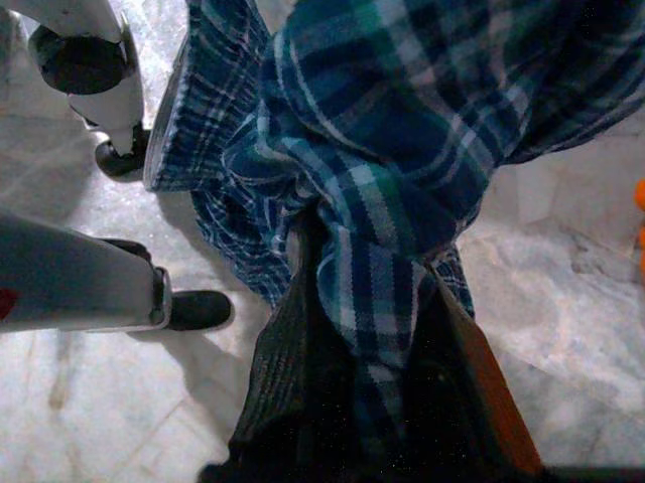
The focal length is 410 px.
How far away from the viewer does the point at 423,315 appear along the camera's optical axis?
0.218 ft

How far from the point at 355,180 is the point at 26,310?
10.58 inches

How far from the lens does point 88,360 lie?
0.666m

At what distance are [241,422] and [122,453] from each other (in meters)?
0.730

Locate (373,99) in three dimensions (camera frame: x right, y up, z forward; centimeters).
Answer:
(0.8, 2.1, 6.3)

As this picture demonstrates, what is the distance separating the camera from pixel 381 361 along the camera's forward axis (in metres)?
0.061

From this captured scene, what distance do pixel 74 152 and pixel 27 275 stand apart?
56.1 cm

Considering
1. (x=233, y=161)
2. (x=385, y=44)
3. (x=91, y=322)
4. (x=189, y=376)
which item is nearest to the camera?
(x=385, y=44)

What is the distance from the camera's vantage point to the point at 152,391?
666 millimetres

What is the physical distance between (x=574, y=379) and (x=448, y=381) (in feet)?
2.887

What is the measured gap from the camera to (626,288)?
2.699 ft

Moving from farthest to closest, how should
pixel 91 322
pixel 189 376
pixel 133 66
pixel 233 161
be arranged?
1. pixel 189 376
2. pixel 133 66
3. pixel 91 322
4. pixel 233 161

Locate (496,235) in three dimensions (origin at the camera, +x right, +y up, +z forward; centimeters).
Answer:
(34.3, 0.2, 80.4)

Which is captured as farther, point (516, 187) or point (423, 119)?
point (516, 187)

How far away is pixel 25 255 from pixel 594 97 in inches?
11.40

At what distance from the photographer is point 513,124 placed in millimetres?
72

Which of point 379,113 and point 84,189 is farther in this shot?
point 84,189

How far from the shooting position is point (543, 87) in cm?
7.8

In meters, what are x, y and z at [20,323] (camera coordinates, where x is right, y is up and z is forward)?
(-0.185, -0.053, 0.251)

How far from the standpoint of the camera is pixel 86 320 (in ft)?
1.024

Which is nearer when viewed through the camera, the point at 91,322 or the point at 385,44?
the point at 385,44

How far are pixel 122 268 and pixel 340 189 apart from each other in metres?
0.341

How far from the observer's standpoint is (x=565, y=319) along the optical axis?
0.789 m
